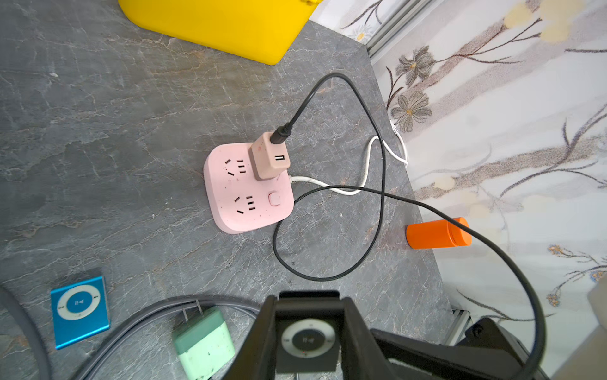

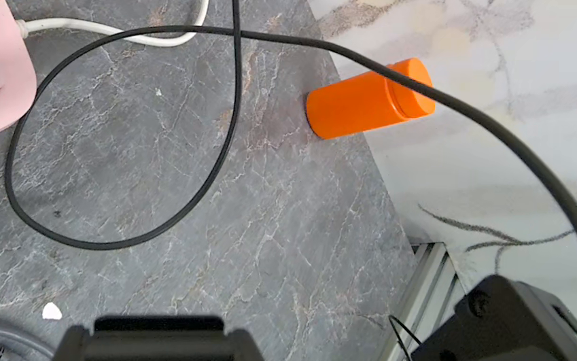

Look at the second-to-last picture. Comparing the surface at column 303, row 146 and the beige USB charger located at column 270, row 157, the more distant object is the surface at column 303, row 146.
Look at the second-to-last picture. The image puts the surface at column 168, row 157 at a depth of 9.2 inches.
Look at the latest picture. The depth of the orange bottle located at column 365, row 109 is 19.2 inches.
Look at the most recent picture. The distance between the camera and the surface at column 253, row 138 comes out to 17.2 inches.
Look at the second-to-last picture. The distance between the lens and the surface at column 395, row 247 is 17.9 inches.
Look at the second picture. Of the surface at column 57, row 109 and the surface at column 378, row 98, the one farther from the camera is the surface at column 378, row 98.
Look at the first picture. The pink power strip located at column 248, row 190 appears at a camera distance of 9.8 inches.
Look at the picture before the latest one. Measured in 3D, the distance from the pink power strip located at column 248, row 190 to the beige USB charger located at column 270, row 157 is 2.0 inches.
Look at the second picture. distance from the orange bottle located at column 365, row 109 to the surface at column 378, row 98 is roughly 0.7 inches
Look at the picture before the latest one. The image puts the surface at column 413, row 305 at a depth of 17.3 inches.
